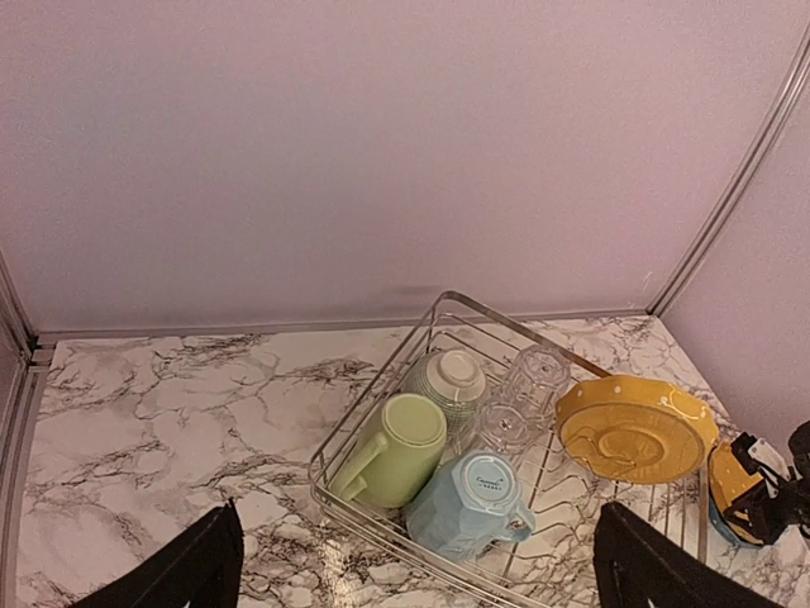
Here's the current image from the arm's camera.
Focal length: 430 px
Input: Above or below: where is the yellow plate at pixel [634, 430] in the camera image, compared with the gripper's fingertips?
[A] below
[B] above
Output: B
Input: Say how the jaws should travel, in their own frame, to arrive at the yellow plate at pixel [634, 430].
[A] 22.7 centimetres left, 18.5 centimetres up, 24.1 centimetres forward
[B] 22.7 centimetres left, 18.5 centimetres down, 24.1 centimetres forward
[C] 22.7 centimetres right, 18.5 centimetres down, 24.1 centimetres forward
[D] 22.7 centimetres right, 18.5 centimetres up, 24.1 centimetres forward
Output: C
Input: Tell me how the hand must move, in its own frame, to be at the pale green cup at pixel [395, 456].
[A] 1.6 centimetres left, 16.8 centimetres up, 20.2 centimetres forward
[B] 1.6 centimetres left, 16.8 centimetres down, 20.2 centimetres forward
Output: B
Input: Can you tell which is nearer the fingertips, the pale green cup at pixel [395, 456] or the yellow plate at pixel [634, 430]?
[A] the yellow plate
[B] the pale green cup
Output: B
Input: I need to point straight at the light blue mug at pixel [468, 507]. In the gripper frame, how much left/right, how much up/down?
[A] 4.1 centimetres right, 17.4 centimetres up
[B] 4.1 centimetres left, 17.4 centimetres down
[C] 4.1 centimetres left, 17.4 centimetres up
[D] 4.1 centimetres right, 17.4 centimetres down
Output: D
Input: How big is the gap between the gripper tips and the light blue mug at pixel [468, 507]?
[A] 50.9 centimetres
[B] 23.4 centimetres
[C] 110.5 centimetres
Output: B
